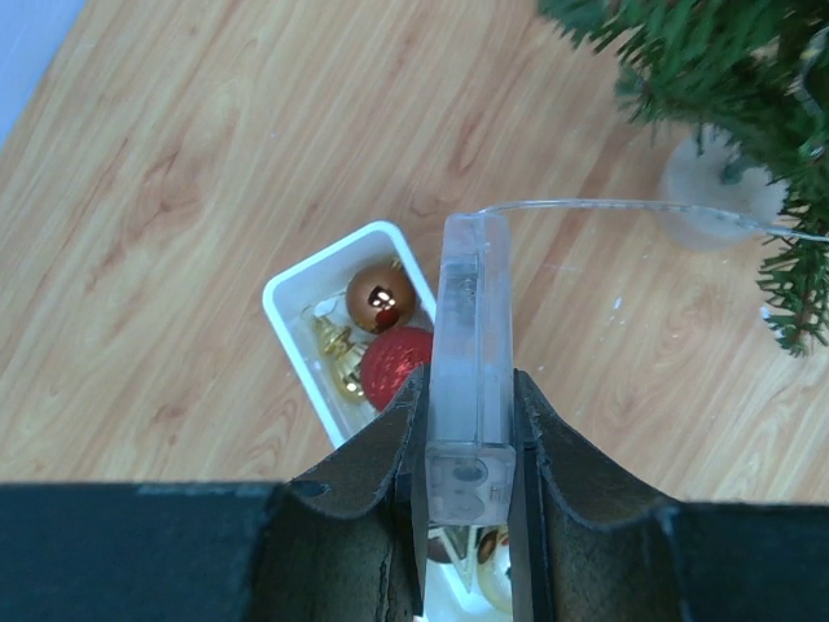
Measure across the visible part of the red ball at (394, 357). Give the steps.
Physical span ≈ 5.0 cm
Endpoints: (364, 390), (423, 329)
Apparent span = √((423 - 364)² + (390 - 329)²) = 85 px
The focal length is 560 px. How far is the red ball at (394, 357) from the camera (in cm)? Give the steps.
Depth = focal length · physical span / apparent span = 560 · 5.0 / 85 = 32.9 cm
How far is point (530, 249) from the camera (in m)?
0.40
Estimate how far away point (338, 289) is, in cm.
39.1
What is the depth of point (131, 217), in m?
0.43
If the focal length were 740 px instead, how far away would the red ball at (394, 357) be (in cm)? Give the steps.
Depth = focal length · physical span / apparent span = 740 · 5.0 / 85 = 43.5 cm
